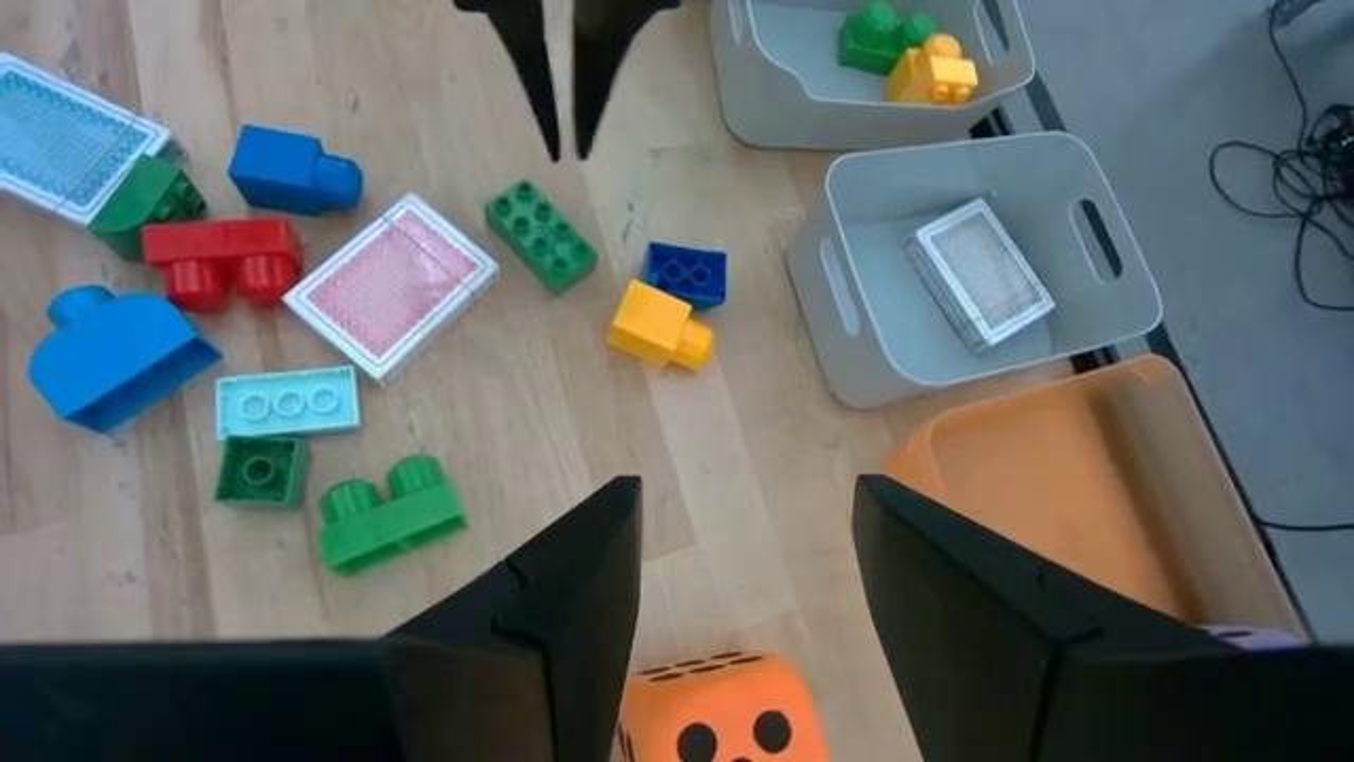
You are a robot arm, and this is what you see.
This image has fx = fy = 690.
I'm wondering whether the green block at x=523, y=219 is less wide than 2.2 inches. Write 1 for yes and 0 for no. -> 1
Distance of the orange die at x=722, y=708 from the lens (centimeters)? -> Roughly 28.0 centimeters.
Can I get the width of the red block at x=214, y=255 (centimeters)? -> It measures about 4.4 centimeters.
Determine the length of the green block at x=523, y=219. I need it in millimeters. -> It measures roughly 64 millimeters.
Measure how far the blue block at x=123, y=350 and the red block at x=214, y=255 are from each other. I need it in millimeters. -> About 60 millimeters.
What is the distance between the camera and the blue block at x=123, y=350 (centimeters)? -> That's 31.1 centimeters.
